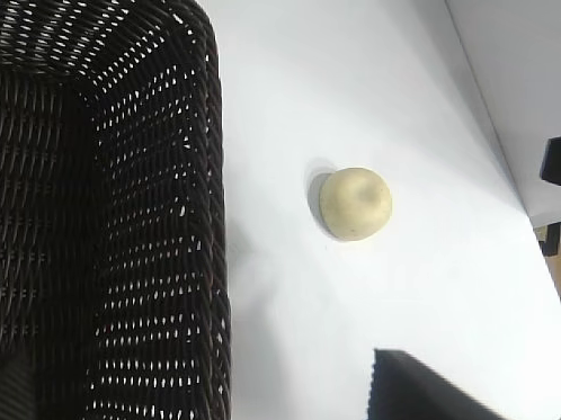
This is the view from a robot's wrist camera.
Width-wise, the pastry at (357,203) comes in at 8 centimetres.
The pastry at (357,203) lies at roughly 61 centimetres from the camera.
